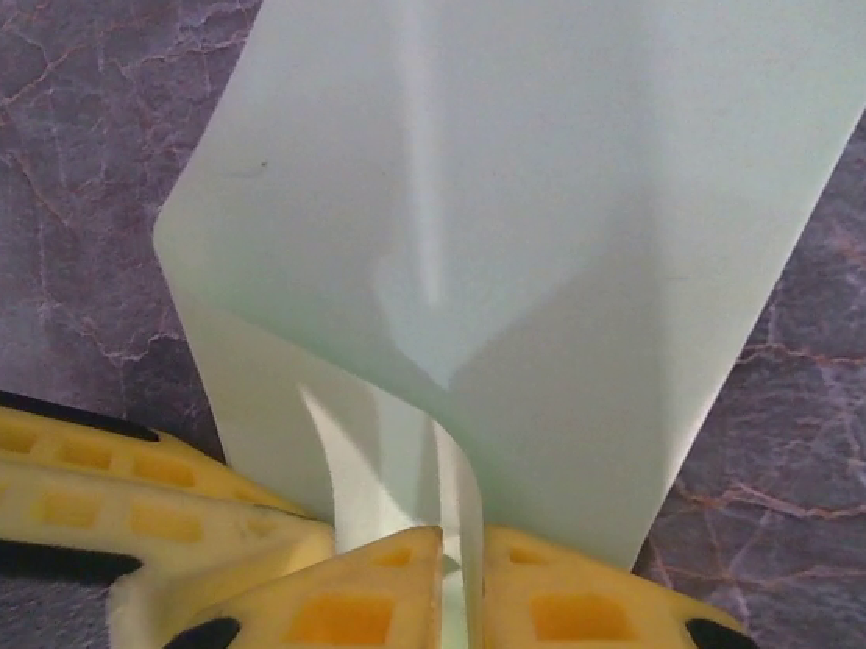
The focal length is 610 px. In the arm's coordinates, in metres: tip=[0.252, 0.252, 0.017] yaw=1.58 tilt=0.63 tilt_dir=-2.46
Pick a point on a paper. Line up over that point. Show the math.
Paper: at (548, 191)
Where the gripper would land: (468, 550)
Offset right in the image ~ 0.014 m
Offset up in the image ~ 0.055 m
Image right, in the arm's axes = (cos(yaw), sin(yaw)) = (cos(1.58), sin(1.58)) = (-0.009, 1.000)
Image up, in the arm's axes = (-sin(yaw), cos(yaw)) = (-1.000, -0.009)
Move = offset right * image right + offset up * image up = 0.014 * (-0.009, 1.000) + 0.055 * (-1.000, -0.009) = (-0.055, 0.014) m
Target = tip + move = (0.252, 0.252) + (-0.055, 0.014) = (0.197, 0.266) m
Distance to move = sqrt((-0.055)**2 + 0.014**2) = 0.057 m
Lined up to begin with (within 0.02 m)? 0.057 >= 0.02, so no
